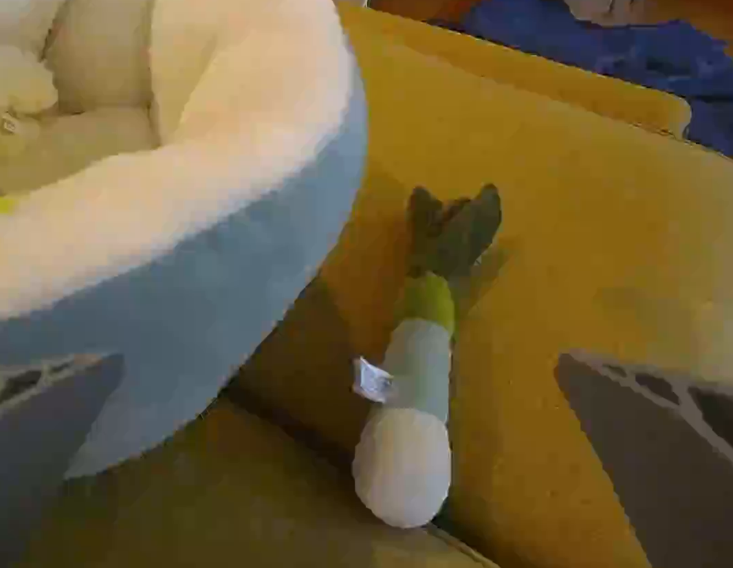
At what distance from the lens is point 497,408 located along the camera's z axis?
42.9 centimetres

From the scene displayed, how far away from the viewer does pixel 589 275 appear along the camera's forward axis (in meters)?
0.520

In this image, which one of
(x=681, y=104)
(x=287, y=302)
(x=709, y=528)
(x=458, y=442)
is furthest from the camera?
(x=681, y=104)

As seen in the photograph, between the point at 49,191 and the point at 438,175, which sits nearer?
the point at 49,191

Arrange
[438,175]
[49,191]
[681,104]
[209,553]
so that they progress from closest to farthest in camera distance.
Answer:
[49,191] < [209,553] < [438,175] < [681,104]

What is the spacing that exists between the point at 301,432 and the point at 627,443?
0.366 metres

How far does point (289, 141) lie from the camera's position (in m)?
0.281

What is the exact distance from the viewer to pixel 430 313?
423mm

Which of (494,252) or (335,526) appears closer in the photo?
(335,526)

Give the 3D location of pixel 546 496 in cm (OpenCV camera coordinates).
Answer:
(10.5, 12.5, 40.1)

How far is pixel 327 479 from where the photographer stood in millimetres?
395

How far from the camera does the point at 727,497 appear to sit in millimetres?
74

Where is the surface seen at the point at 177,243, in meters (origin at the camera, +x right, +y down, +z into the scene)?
(-0.066, -0.012, 0.232)

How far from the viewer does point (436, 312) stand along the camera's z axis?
1.403ft

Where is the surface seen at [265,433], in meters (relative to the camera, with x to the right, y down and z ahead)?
(-0.061, 0.094, 0.423)

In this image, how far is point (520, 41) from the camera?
255.2 centimetres

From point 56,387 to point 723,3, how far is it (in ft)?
14.076

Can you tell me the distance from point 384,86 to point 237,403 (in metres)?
0.417

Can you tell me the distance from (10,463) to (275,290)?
200 millimetres

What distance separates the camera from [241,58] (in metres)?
0.345

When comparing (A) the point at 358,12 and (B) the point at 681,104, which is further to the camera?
(A) the point at 358,12

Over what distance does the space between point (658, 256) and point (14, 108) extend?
1.635 ft
